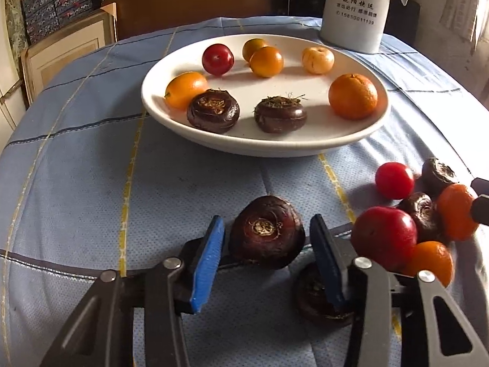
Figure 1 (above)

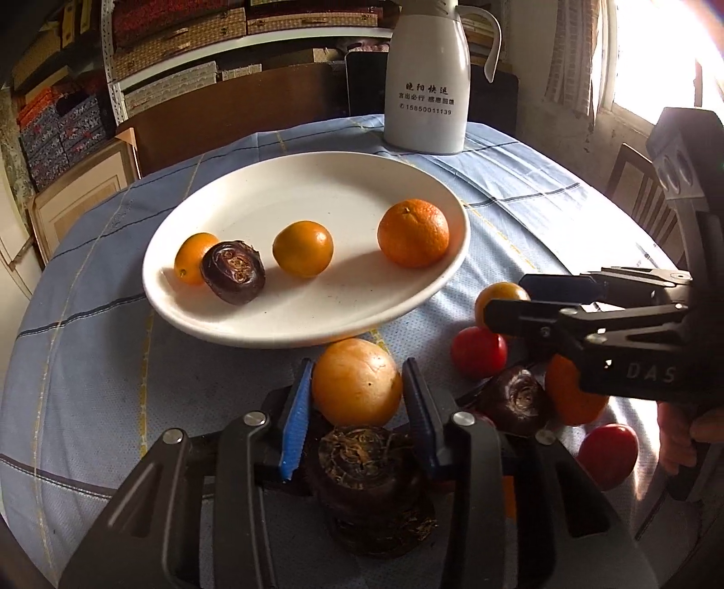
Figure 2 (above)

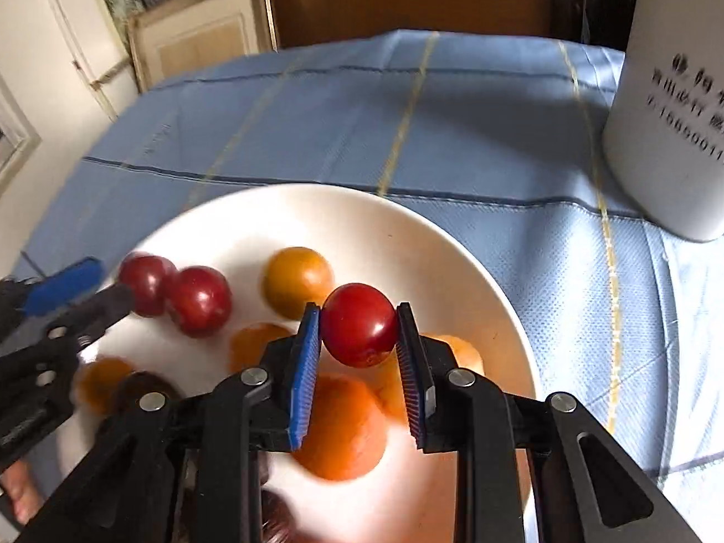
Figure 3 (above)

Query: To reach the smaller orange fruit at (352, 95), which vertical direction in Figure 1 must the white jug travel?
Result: down
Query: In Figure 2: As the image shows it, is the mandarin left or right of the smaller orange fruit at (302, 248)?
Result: right
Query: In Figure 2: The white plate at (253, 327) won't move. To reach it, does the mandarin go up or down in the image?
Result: down
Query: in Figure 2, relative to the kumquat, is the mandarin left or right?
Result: right
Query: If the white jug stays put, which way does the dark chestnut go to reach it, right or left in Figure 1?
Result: right
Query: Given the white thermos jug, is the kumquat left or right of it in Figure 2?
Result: left
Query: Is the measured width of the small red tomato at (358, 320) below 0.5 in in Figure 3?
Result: no
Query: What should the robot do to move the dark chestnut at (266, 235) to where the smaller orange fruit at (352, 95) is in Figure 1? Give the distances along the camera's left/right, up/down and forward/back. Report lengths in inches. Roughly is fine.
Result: 3 right / 4 up / 2 forward
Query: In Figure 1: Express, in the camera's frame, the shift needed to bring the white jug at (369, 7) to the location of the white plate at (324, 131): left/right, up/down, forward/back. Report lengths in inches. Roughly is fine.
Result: 6 left / 11 down / 5 back
